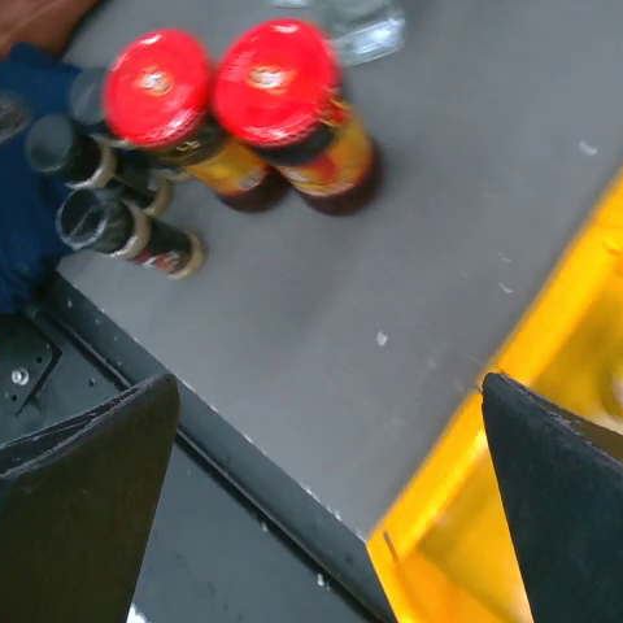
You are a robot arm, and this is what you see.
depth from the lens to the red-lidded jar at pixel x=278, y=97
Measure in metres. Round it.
roughly 0.25 m
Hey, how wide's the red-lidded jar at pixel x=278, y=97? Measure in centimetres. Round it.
roughly 5 cm
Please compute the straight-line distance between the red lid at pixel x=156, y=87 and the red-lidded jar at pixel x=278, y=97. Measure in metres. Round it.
roughly 0.07 m
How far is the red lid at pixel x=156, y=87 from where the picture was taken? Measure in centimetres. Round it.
roughly 27 cm
